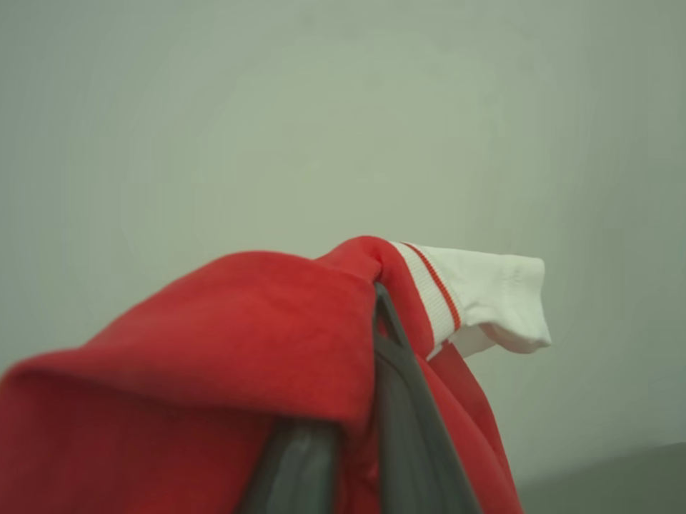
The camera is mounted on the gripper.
- Find the distance between pixel column 210, row 124 and the camera. I need it in centimeters. Roughly is fine.
- 44 centimetres
- depth from camera for pixel column 309, row 34
I need it in centimeters. Roughly is fine.
- 44 centimetres
- Need the closer of pixel column 654, row 135 and pixel column 160, row 270 to the camera.
- pixel column 160, row 270
- Less than 70 centimetres between the lens and pixel column 350, row 97? (yes/no)
- yes
- Please tell me the depth of pixel column 409, row 145 as seen from the camera. I need it in centimeters. Roughly is fine.
- 47 centimetres
- Find the distance between pixel column 143, row 202 and the camera. I need it in centimeters. Roughly is fine.
- 44 centimetres
